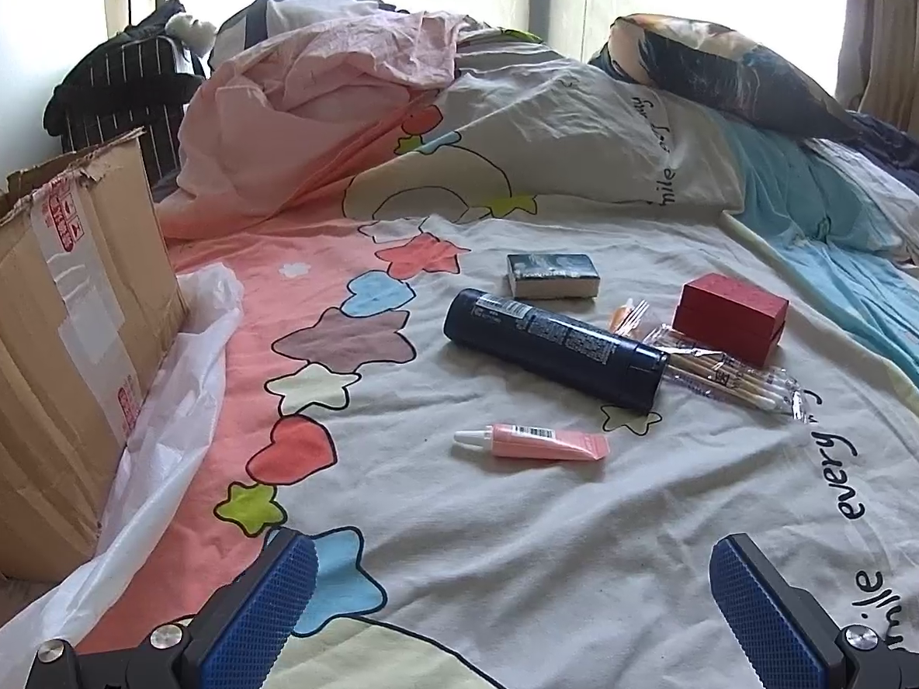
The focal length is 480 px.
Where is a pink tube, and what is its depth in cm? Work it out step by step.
Position in the image: (539, 442)
Edges: (454, 437), (608, 451)
Apparent span = √((608 - 454)² + (451 - 437)²) = 155 px
Physical span ≈ 7.7 cm
Distance from the camera = focal length × physical span / apparent span = 480 × 7.7 / 155 = 23.8 cm
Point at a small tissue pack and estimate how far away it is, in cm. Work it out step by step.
Position in the image: (553, 275)
Edges: (507, 278), (598, 274)
Apparent span = √((598 - 507)² + (278 - 274)²) = 91 px
Physical span ≈ 6.7 cm
Distance from the camera = focal length × physical span / apparent span = 480 × 6.7 / 91 = 35.3 cm
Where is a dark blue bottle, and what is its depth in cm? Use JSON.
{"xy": [555, 348], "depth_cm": 26.6}
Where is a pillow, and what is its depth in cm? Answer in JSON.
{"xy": [725, 69], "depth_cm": 49.2}
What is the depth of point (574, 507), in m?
0.213
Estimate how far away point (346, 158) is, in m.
0.460
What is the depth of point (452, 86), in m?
0.477
